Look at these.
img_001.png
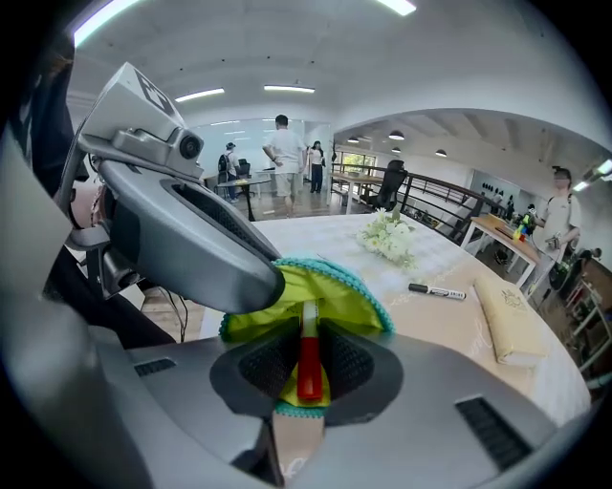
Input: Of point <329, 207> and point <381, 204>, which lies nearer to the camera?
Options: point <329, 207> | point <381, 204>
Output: point <381, 204>
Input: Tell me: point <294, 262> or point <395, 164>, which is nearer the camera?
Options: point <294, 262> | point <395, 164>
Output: point <294, 262>
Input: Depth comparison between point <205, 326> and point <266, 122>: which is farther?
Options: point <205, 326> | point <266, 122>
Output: point <266, 122>
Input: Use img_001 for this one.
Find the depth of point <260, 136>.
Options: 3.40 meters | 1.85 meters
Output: 3.40 meters
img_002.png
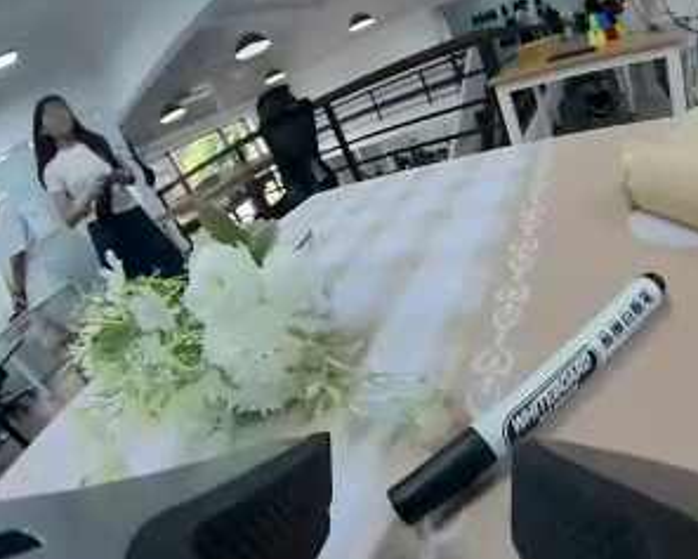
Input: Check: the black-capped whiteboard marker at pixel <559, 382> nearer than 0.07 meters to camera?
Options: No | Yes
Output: No
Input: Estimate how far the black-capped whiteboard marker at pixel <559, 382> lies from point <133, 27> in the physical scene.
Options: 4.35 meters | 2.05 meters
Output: 4.35 meters
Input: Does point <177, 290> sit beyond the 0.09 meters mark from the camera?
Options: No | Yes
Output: Yes
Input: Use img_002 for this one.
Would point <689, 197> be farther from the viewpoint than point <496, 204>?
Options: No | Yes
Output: No
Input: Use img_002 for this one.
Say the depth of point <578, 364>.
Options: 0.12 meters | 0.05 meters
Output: 0.12 meters
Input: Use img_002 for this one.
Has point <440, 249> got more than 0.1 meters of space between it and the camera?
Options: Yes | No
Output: Yes
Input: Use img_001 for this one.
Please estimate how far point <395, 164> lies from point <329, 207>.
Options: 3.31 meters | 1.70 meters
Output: 1.70 meters
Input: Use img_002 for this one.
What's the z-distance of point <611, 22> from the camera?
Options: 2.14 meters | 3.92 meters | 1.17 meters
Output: 1.17 meters
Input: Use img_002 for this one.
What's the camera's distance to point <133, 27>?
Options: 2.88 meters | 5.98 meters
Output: 2.88 meters
